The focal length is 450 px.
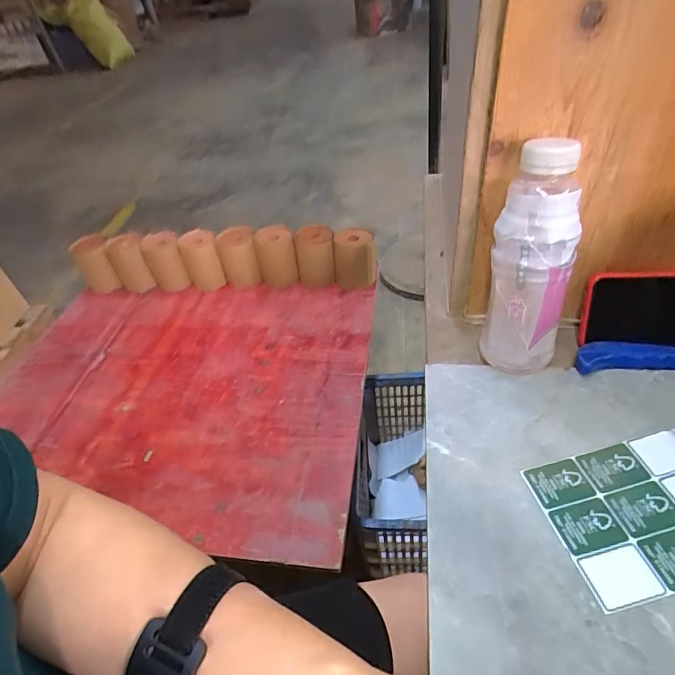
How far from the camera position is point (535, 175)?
0.337 m

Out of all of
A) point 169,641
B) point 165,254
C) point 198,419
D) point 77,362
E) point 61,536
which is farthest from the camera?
point 165,254

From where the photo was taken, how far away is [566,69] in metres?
0.324

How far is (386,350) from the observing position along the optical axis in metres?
1.305

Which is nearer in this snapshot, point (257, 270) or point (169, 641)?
point (169, 641)

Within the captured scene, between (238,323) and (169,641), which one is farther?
(238,323)

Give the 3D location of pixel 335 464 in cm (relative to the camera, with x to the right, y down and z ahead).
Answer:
(-0.2, 18.7, 65.9)

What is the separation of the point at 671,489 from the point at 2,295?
180.8cm

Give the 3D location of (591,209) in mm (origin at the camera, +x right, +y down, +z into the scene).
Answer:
(220, -111, 389)

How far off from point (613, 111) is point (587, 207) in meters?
0.078

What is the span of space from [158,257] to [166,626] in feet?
2.955

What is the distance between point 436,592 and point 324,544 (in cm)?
30.5

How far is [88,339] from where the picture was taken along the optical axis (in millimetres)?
949

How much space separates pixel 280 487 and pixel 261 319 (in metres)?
0.381

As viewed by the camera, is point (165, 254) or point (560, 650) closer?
point (560, 650)

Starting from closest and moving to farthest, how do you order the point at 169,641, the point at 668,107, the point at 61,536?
1. the point at 169,641
2. the point at 61,536
3. the point at 668,107

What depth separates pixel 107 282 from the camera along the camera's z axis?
1.023m

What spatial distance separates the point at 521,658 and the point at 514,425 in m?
0.168

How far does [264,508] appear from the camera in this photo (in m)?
0.618

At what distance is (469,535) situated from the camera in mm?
318

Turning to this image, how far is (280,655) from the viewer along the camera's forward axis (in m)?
0.221

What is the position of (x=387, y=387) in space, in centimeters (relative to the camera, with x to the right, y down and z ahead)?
(11.4, 11.4, 102.2)

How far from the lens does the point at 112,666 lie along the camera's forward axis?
23.2 centimetres
